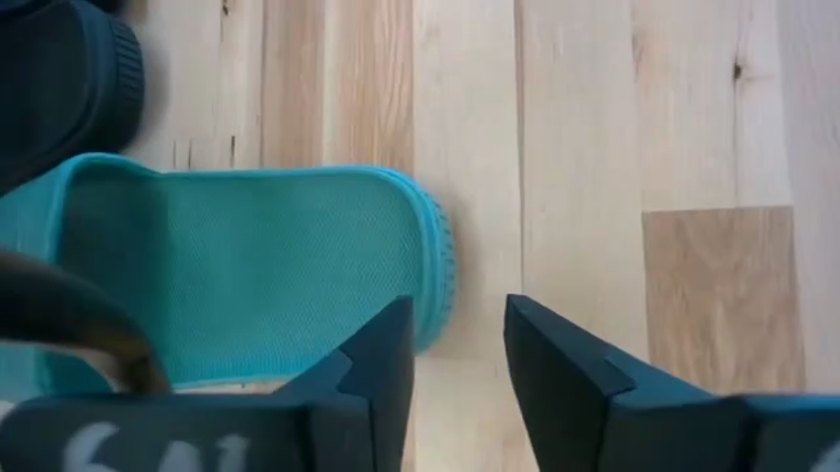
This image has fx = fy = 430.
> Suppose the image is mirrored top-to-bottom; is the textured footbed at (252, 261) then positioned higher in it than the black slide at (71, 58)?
yes
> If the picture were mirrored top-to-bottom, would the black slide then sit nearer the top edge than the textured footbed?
no
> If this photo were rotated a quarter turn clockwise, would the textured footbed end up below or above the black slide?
below
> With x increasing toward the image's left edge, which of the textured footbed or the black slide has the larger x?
the black slide
